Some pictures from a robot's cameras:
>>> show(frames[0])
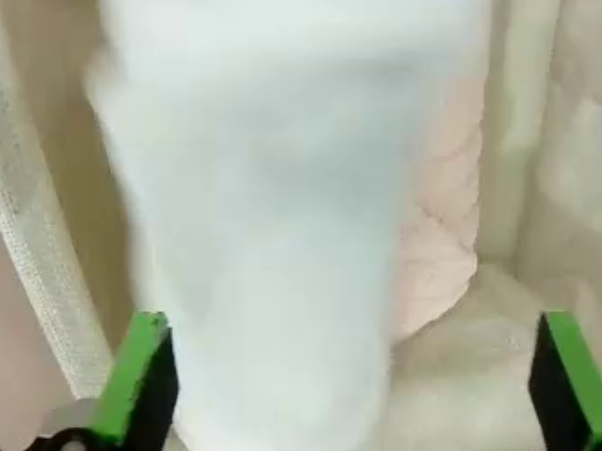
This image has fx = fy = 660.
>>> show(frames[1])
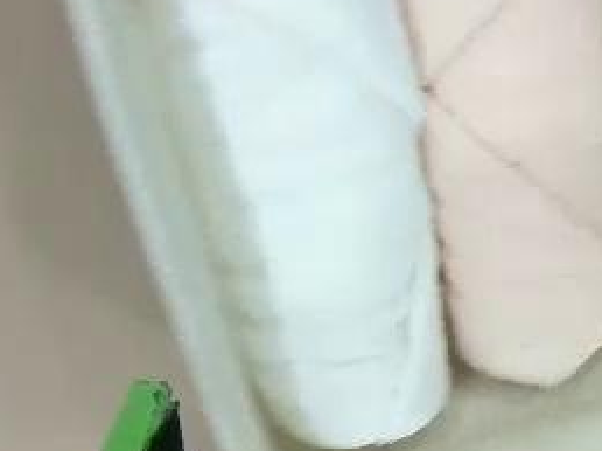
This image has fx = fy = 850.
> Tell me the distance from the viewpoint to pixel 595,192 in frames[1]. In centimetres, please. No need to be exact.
29
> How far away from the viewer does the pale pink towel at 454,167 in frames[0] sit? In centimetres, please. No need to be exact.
24
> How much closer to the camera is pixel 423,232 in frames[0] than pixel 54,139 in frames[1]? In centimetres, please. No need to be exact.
9
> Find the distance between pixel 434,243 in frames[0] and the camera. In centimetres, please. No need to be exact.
25
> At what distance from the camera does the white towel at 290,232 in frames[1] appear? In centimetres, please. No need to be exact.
27
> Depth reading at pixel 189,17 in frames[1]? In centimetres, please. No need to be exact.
23
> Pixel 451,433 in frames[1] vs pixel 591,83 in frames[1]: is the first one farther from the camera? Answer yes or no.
Yes.
